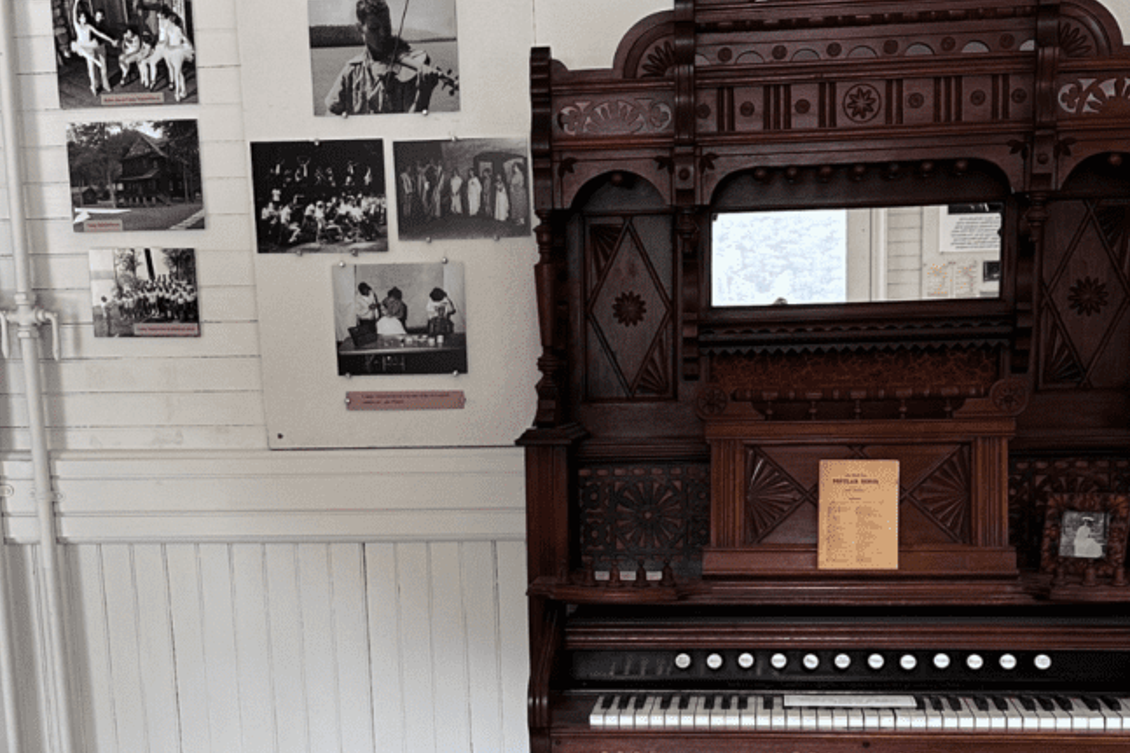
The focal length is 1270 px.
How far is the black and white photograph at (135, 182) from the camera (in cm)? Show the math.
Opposite edges: (69, 175), (200, 175)
Actual size ~ 31.4 cm
Apparent size = 200 - 69 = 131 px
Distance from the camera = focal length * actual size / apparent size = 1270 * 31.4 / 131 = 304.4 cm
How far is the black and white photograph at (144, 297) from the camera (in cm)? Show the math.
Opposite edges: (91, 290), (197, 290)
Actual size ~ 25.8 cm
Apparent size = 197 - 91 = 106 px
Distance from the camera = focal length * actual size / apparent size = 1270 * 25.8 / 106 = 309.1 cm
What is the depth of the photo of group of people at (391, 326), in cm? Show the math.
Opposite edges: (335, 319), (465, 319)
Actual size ~ 30.8 cm
Apparent size = 465 - 335 = 130 px
Distance from the camera = focal length * actual size / apparent size = 1270 * 30.8 / 130 = 300.9 cm
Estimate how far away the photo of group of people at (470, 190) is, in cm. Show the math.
Opposite edges: (396, 189), (529, 189)
Actual size ~ 31.0 cm
Apparent size = 529 - 396 = 133 px
Distance from the camera = focal length * actual size / apparent size = 1270 * 31.0 / 133 = 296.0 cm
